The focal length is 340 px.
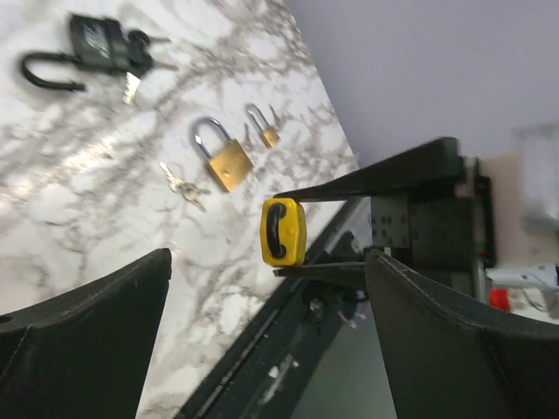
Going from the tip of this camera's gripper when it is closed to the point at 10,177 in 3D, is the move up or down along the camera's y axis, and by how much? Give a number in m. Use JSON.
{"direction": "up", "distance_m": 0.051}

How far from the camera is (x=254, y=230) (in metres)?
0.509

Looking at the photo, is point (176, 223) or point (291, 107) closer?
point (176, 223)

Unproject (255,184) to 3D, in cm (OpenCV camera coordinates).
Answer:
(-4.0, -4.5, 52.5)

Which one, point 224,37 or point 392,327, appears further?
point 224,37

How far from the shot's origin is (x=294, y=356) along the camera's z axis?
526 mm

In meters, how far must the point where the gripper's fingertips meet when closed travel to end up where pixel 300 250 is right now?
0.082

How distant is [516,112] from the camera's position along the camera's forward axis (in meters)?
0.606

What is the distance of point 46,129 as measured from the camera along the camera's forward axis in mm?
326

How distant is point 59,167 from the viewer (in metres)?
0.330

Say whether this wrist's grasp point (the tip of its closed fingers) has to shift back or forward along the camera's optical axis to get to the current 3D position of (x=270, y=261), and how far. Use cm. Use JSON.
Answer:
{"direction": "forward", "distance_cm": 7.8}

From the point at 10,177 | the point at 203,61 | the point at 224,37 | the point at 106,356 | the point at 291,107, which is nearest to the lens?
the point at 106,356

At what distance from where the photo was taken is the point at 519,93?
0.591 metres

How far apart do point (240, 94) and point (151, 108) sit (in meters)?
0.162

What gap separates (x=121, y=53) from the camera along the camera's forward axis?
1.207 feet

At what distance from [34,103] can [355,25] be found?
1.907ft

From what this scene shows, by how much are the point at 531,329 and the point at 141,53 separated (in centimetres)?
44.4

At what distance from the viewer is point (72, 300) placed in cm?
9.0

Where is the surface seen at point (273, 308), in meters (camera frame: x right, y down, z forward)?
(-0.012, 0.144, 0.517)

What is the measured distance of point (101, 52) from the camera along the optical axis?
353mm

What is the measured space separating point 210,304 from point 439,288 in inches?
14.75

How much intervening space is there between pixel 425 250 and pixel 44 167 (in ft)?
1.110

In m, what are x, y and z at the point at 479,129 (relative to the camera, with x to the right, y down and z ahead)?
(0.381, -0.162, 0.654)

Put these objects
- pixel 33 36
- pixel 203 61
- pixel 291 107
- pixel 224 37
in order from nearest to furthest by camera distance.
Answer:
pixel 33 36 → pixel 203 61 → pixel 224 37 → pixel 291 107

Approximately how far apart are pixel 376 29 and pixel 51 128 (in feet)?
1.928

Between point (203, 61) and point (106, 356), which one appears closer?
point (106, 356)

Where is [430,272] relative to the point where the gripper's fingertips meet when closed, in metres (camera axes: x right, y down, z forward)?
(0.087, 0.013, 0.036)
